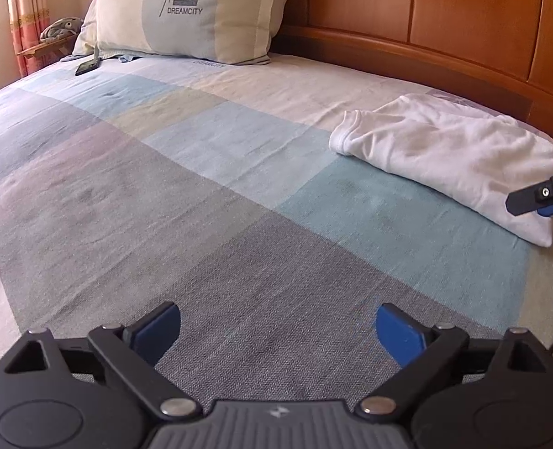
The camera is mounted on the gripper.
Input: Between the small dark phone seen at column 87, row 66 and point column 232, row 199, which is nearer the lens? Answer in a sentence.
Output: Looking at point column 232, row 199 and the small dark phone seen at column 87, row 66, the camera sits closer to point column 232, row 199.
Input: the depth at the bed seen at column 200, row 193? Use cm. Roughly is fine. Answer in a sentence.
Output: The bed seen at column 200, row 193 has a depth from the camera of 33 centimetres.
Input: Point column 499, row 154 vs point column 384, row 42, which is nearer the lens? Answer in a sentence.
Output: Between point column 499, row 154 and point column 384, row 42, the one closer to the camera is point column 499, row 154.
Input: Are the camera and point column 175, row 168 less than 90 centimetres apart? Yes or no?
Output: Yes.
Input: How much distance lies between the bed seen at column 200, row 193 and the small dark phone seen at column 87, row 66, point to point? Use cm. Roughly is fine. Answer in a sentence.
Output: The bed seen at column 200, row 193 and the small dark phone seen at column 87, row 66 are 87 centimetres apart.
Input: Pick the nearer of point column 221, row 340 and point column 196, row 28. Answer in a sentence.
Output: Checking point column 221, row 340 against point column 196, row 28, the one with less depth is point column 221, row 340.
